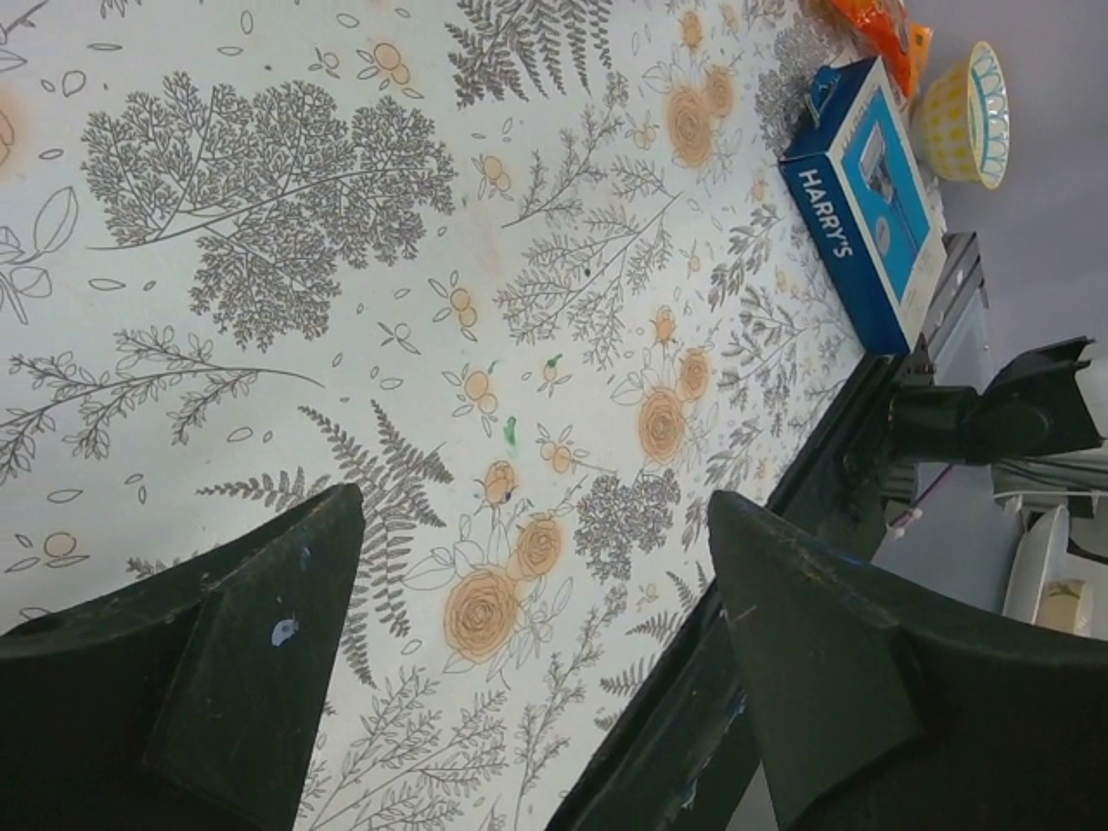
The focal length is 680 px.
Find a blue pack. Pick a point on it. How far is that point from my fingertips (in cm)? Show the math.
Where the fingertips would meet: pixel (534, 504), depth ≈ 14.9 cm
Blue pack: pixel (849, 165), depth ≈ 44.9 cm
Forward = object depth - fingertip depth = 44.9 - 14.9 = 30.0 cm
Right of the fingertips ≈ 20.7 cm
Down from the fingertips ≈ -18.9 cm
Straight-line distance = √(forward² + right² + down²) = √(30.0² + 20.7² + (-18.9)²) = 41.1 cm
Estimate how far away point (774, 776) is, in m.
0.11
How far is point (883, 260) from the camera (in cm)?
48.9
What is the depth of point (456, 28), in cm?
27.9
